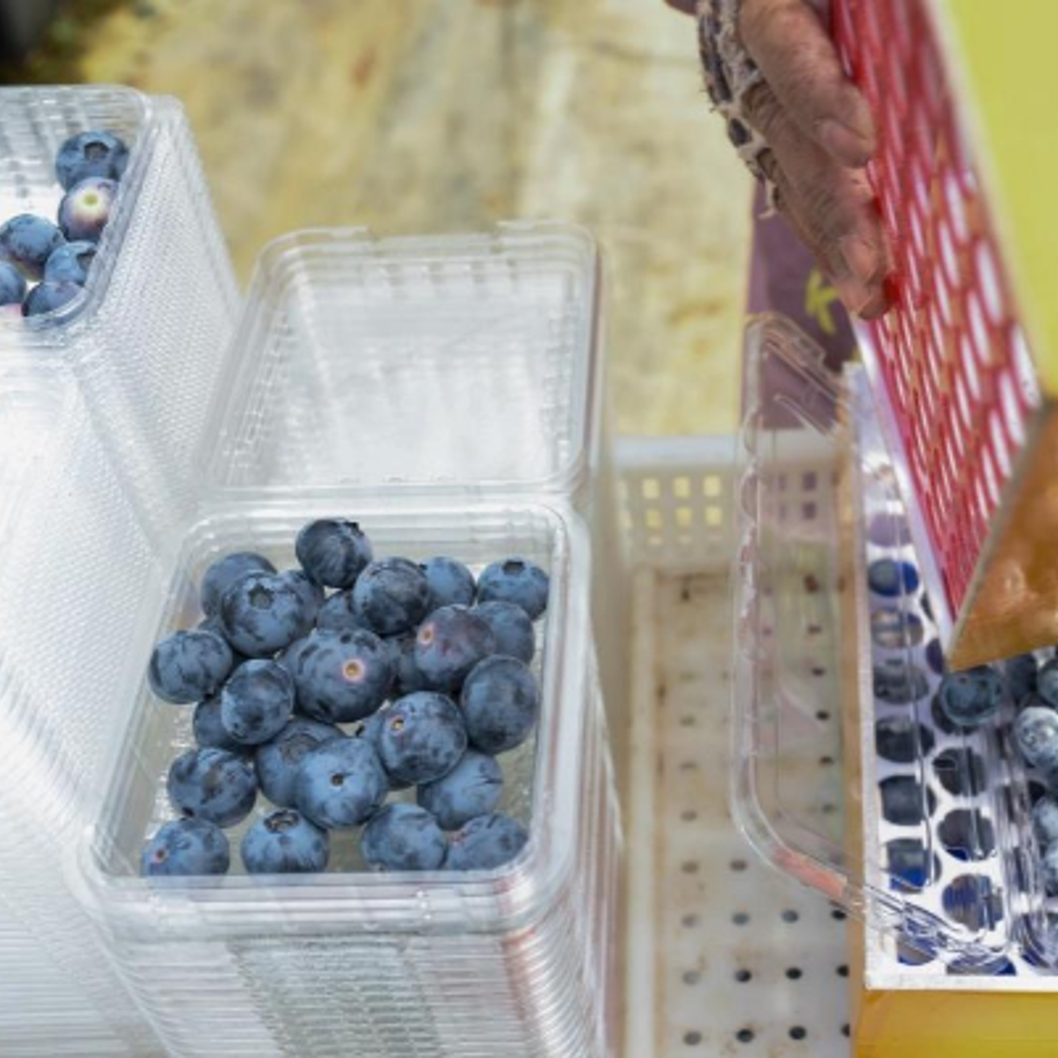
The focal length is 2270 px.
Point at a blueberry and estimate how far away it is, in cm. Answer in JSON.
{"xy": [341, 674], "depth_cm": 42.8}
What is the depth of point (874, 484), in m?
0.544
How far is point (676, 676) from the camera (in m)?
0.547
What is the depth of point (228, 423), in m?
0.485
